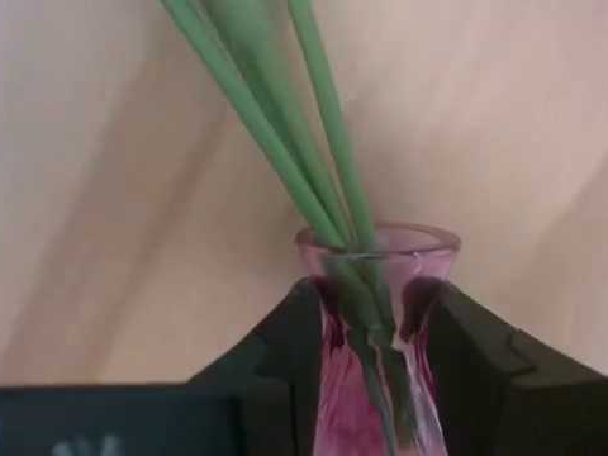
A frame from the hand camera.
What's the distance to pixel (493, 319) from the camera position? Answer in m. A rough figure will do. Approx. 0.08m.
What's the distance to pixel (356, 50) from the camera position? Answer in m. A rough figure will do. Approx. 0.10m.
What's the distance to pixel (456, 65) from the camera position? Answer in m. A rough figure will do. Approx. 0.10m.
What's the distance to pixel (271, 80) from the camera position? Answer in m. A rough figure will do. Approx. 0.09m.
